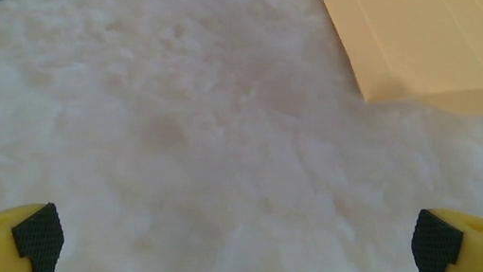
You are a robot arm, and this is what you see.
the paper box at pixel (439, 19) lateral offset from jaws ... right by 19.3 cm
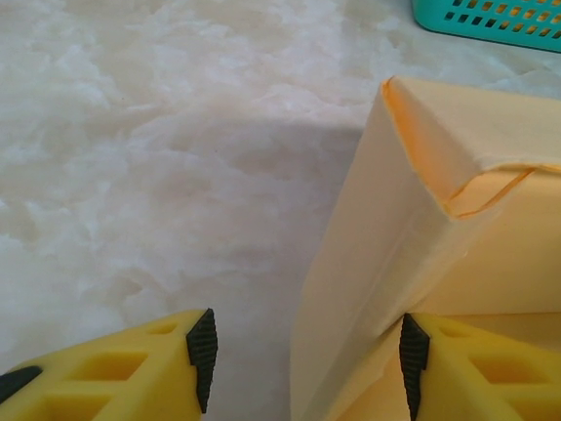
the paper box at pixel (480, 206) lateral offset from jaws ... right by 3.0 cm
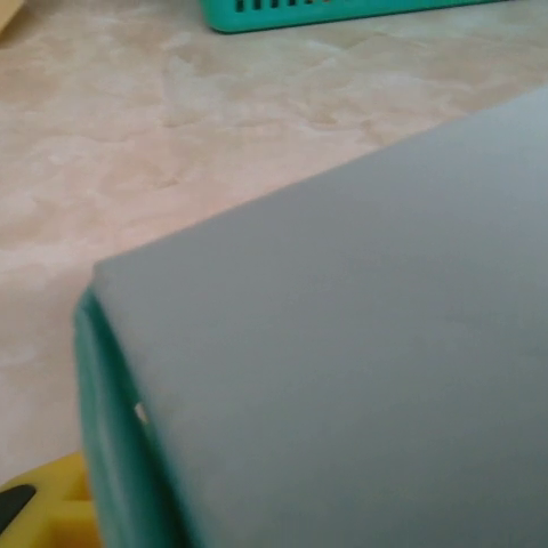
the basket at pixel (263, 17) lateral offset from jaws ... right by 1.3 cm
